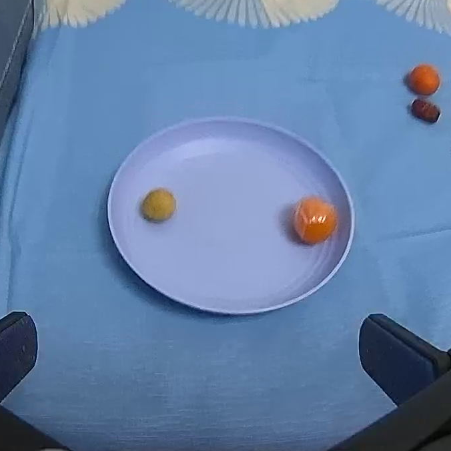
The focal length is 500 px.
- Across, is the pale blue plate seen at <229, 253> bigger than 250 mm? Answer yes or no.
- No
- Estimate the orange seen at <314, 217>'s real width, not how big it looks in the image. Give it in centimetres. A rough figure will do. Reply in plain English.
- The width of the orange seen at <314, 217> is 4 cm.
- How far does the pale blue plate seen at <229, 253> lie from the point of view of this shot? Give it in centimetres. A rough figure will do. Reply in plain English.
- From where the picture was taken, the pale blue plate seen at <229, 253> is about 39 cm away.
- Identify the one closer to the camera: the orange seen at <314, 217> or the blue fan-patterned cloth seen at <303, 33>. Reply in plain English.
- Checking the orange seen at <314, 217> against the blue fan-patterned cloth seen at <303, 33>, the one with less depth is the orange.
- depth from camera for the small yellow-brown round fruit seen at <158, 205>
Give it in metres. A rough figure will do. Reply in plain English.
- From where the picture was taken, the small yellow-brown round fruit seen at <158, 205> is about 0.40 m away.
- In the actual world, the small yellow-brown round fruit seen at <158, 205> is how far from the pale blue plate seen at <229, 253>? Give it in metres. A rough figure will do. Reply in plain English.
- The distance from the small yellow-brown round fruit seen at <158, 205> to the pale blue plate seen at <229, 253> is 0.07 m.
